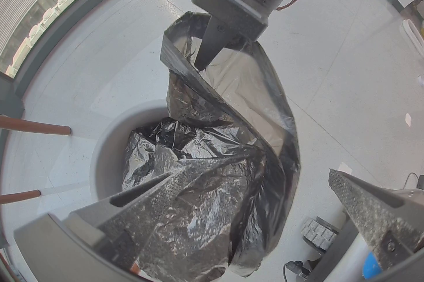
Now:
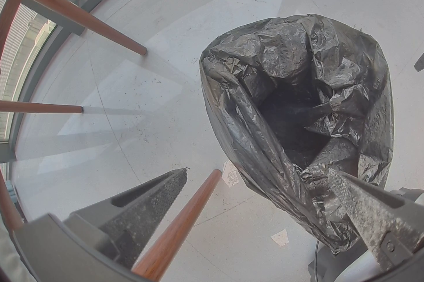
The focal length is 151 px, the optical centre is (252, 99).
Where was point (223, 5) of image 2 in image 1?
[124, 63]
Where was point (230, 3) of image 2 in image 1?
[130, 60]
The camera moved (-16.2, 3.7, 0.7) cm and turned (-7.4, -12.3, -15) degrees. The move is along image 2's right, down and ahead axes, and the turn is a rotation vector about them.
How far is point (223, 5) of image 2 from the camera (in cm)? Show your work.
In image 1: (124, 63)
Lens distortion: too large to triangulate
Depth by eye ≈ 38.4 cm
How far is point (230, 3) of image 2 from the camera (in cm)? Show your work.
In image 1: (130, 60)
Lens distortion: too large to triangulate
Depth by eye ≈ 38.6 cm
